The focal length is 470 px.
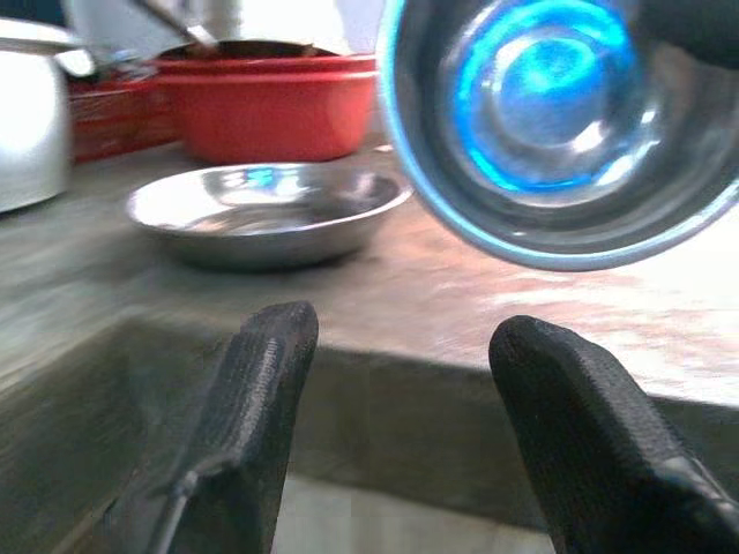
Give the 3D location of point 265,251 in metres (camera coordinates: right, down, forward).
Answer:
(-0.051, -0.013, 0.229)

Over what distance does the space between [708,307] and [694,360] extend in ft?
0.176

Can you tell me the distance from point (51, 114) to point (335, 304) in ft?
1.000

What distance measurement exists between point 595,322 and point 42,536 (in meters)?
0.237

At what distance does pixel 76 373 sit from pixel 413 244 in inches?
7.28

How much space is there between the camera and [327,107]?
0.491 m

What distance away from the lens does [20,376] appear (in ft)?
0.552

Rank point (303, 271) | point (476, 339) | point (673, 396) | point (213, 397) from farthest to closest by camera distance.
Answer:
1. point (303, 271)
2. point (476, 339)
3. point (673, 396)
4. point (213, 397)

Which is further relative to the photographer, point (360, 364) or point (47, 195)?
point (47, 195)

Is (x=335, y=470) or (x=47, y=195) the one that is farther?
(x=47, y=195)

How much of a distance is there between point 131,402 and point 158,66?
0.372 meters

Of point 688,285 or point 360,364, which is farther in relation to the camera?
point 688,285

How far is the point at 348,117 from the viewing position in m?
0.520

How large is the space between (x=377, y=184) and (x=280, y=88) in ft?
0.657

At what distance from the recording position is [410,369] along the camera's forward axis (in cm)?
17.8

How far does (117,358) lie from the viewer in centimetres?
20.6

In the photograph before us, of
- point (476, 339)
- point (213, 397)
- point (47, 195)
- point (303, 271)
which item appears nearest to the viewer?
point (213, 397)

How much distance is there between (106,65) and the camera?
0.483 m

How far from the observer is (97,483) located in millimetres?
206

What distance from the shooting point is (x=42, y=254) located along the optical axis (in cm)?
28.0

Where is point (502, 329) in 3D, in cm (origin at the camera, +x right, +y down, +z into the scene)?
(2.8, 1.1, 9.9)

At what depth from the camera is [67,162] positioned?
40.3 cm

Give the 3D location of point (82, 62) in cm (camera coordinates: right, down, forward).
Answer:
(-27.9, -21.0, 45.5)
